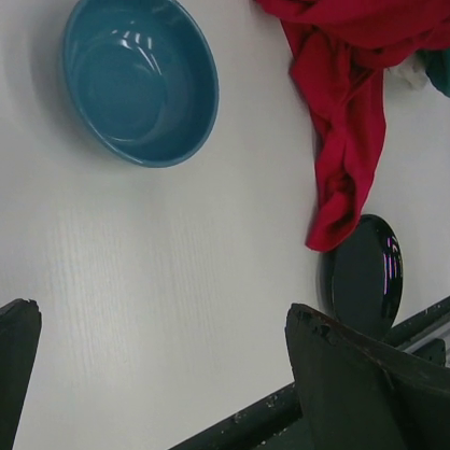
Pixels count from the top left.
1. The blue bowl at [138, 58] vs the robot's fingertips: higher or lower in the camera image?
Higher.
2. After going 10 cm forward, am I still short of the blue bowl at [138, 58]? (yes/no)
Yes.
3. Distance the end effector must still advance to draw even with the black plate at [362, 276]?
21.1 cm.
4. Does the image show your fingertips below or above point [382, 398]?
Above.
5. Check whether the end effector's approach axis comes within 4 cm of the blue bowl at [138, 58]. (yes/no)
Yes.
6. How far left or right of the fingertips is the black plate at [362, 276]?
Right 22.6 cm.
